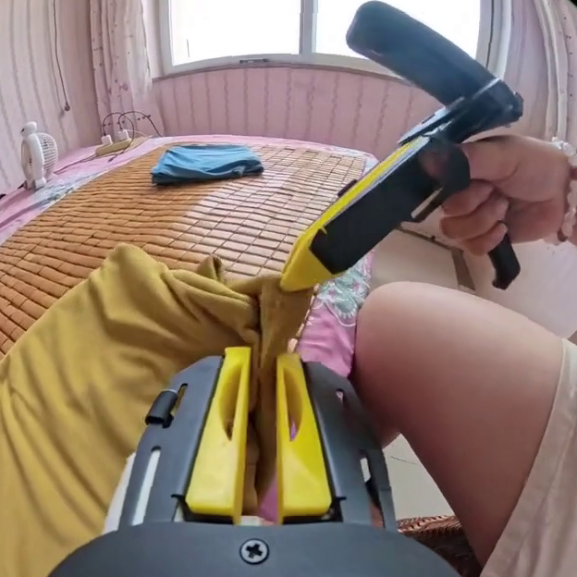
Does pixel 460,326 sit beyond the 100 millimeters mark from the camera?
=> Yes.
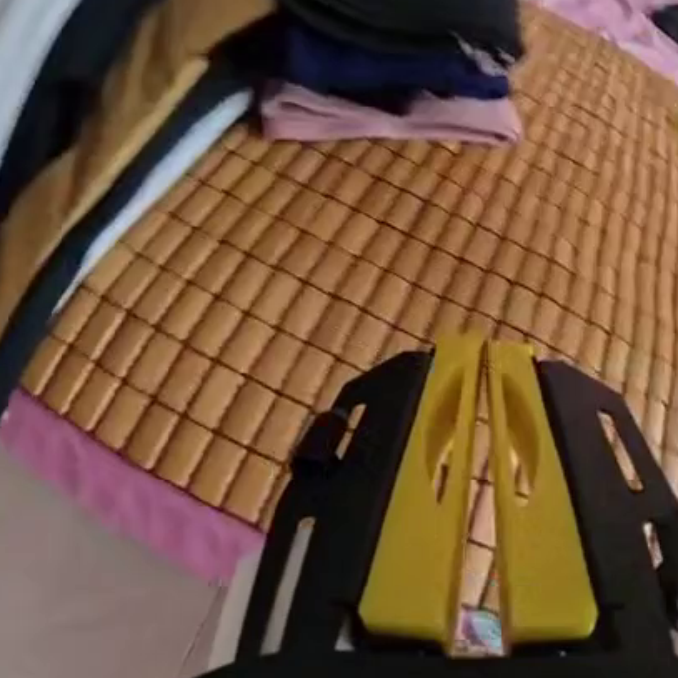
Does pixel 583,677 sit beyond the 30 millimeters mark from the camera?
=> Yes.
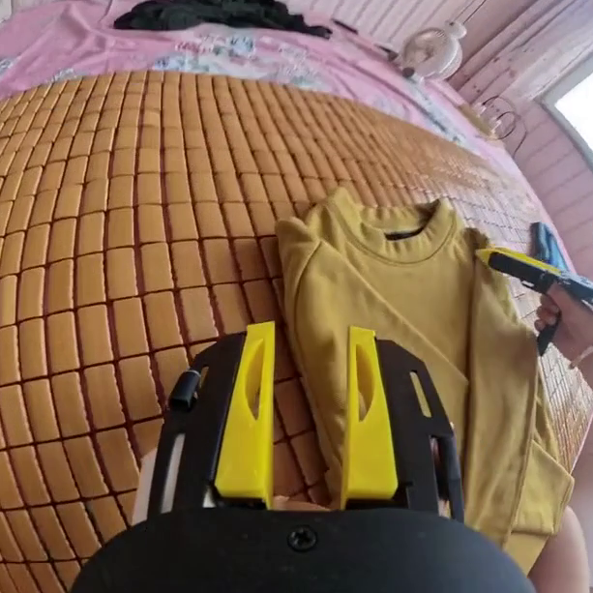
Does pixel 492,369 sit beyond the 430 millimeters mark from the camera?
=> No.
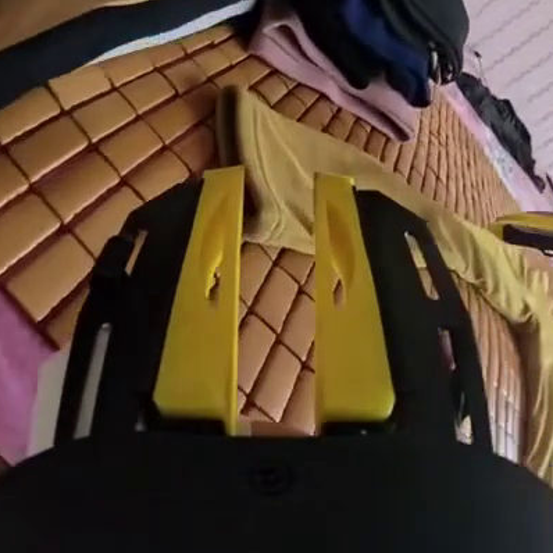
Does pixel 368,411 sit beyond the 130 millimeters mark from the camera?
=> No.
